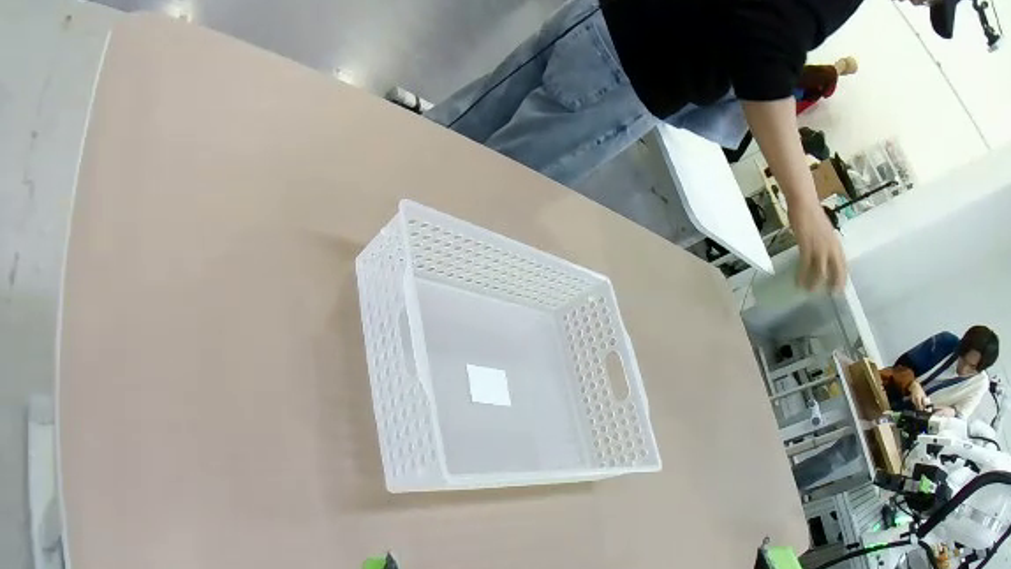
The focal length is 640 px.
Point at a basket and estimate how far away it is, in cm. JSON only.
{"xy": [397, 379], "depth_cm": 43.4}
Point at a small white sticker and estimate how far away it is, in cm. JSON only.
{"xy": [490, 384], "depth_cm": 57.3}
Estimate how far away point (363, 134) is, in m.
0.55
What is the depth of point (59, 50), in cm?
31.4
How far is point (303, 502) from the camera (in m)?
0.38
